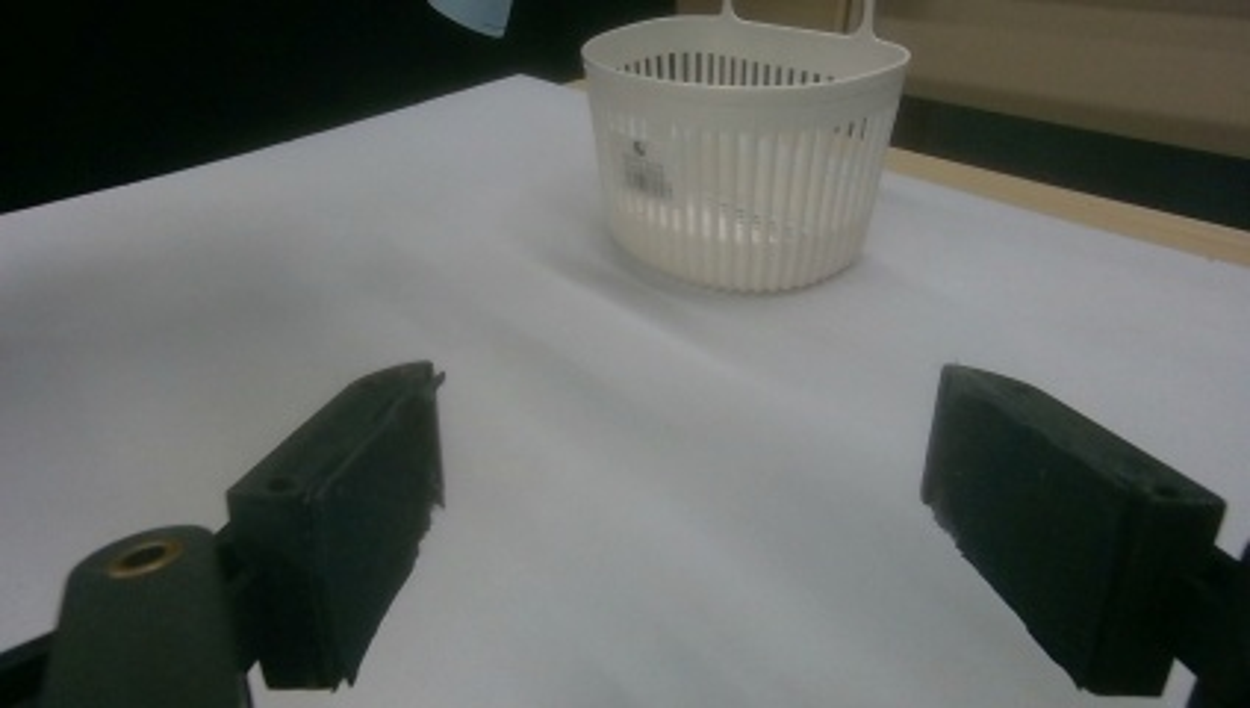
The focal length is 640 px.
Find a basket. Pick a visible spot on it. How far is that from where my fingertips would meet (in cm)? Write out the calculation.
Where the fingertips would meet: pixel (675, 390), depth ≈ 11.2 cm
Basket: pixel (744, 151), depth ≈ 29.0 cm
Forward = object depth - fingertip depth = 29.0 - 11.2 = 17.8 cm
Right of the fingertips ≈ 4.5 cm
Down from the fingertips ≈ -9.7 cm
Distance = √(forward² + right² + down²) = √(17.8² + 4.5² + (-9.7)²) = 20.8 cm
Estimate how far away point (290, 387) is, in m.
0.287
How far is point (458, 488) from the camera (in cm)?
23.7
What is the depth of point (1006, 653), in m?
0.177
